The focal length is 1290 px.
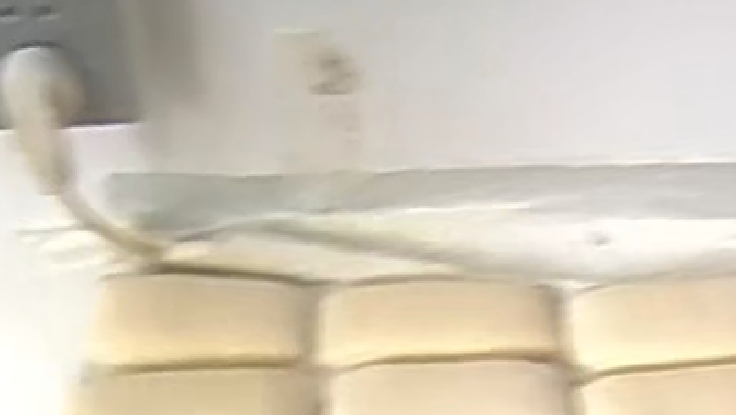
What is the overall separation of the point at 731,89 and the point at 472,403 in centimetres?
20.5

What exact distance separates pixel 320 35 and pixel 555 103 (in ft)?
0.421

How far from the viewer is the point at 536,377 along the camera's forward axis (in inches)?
24.68

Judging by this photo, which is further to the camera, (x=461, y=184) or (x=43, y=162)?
(x=461, y=184)

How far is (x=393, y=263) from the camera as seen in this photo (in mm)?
692

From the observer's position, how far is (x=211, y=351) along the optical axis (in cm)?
64.5

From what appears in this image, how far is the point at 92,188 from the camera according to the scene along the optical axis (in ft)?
2.239

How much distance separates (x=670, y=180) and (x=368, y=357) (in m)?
0.195

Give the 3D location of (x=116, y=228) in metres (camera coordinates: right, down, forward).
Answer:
(-0.132, 0.011, 0.674)

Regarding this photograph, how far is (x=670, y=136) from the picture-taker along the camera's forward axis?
2.204 feet

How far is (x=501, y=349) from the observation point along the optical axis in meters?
0.641

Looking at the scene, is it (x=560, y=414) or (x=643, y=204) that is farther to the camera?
(x=643, y=204)

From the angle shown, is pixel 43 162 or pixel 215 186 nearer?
pixel 43 162

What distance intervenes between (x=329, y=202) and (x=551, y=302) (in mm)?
126

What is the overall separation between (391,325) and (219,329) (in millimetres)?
87

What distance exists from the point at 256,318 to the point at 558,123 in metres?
0.187

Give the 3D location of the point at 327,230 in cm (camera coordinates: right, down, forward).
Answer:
(-2.2, 1.2, 70.2)

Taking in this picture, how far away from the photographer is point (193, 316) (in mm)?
662

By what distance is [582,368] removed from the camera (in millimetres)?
630

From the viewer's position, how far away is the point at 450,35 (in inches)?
26.05

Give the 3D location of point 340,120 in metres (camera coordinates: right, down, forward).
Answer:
(-0.014, -0.045, 0.665)
